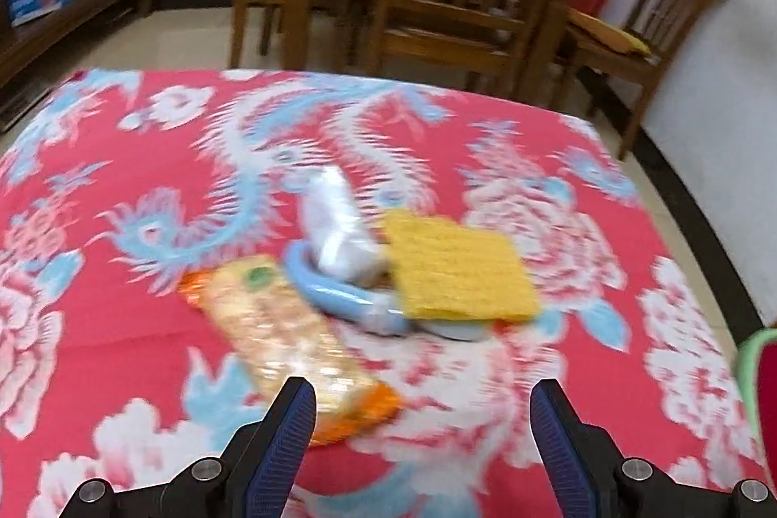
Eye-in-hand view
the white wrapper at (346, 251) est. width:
0.029 metres
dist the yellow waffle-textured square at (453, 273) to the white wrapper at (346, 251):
0.051 metres
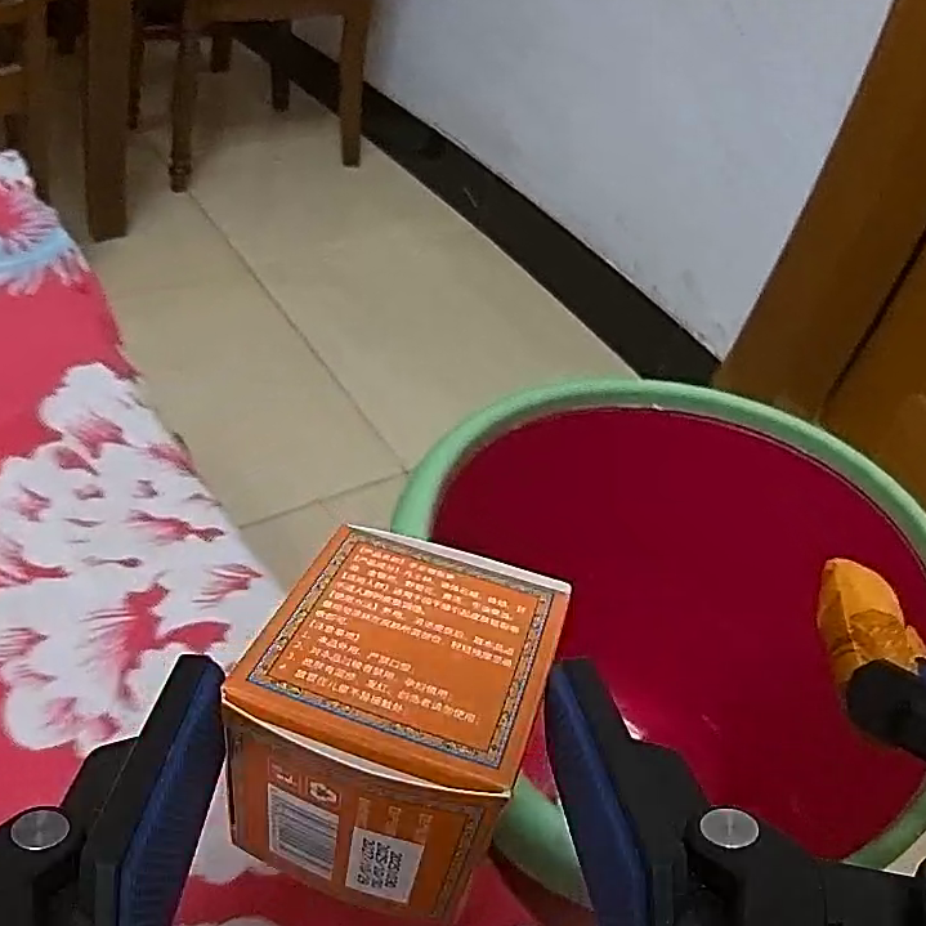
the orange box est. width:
0.044 metres
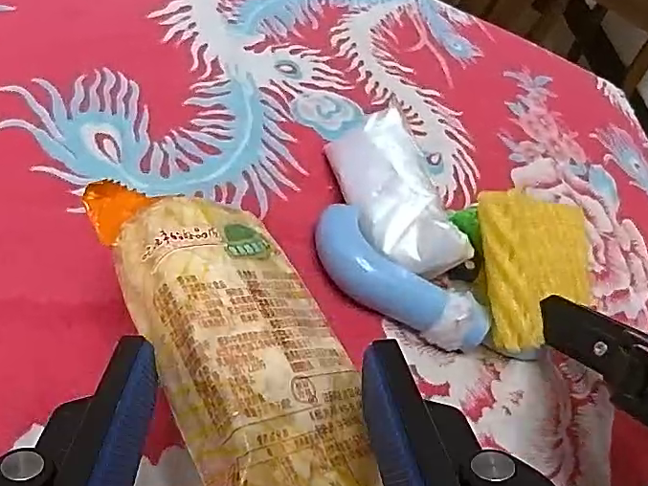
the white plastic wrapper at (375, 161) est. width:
0.030 metres
